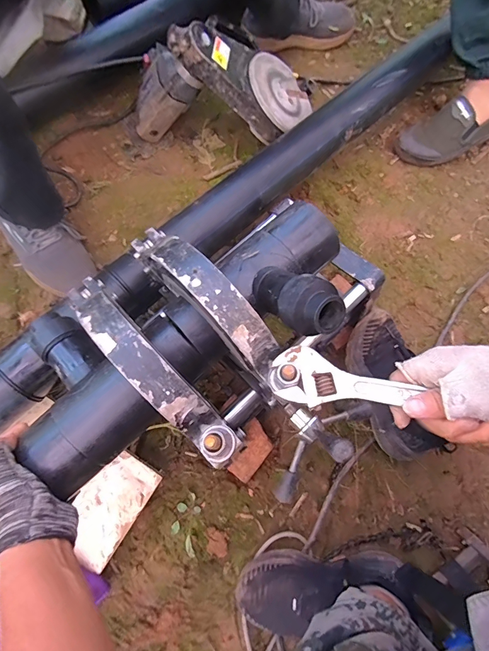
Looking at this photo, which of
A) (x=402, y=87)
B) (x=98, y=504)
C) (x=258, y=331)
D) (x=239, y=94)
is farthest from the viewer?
(x=402, y=87)

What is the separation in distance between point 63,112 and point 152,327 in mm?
644

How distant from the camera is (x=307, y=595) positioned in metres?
0.535

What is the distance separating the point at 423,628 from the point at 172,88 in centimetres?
95.7

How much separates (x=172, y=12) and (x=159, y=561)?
105.2 cm

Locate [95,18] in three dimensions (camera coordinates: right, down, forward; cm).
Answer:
(-33.9, -69.8, 83.4)

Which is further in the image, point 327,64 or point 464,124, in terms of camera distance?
point 327,64

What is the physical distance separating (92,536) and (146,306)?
365 millimetres

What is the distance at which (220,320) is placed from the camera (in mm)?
350

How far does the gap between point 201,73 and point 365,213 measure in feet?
1.388

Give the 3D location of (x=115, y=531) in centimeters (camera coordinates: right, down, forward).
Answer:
(-20.3, 32.4, 57.6)

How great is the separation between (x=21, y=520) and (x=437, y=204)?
36.13 inches

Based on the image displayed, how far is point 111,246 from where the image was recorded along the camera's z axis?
71.9 cm

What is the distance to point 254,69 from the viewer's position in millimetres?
684

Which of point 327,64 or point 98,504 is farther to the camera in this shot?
point 327,64

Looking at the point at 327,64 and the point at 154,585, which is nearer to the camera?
the point at 154,585

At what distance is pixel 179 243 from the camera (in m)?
0.381

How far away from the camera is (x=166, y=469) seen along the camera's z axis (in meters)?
0.635

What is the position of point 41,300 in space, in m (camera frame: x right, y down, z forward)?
(-0.385, -0.048, 0.697)

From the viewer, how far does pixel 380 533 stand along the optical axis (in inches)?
25.27

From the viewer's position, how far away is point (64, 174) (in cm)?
74.6

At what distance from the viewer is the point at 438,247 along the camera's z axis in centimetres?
80.4

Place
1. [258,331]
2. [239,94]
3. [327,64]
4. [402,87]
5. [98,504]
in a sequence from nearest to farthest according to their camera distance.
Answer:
[258,331], [98,504], [239,94], [402,87], [327,64]
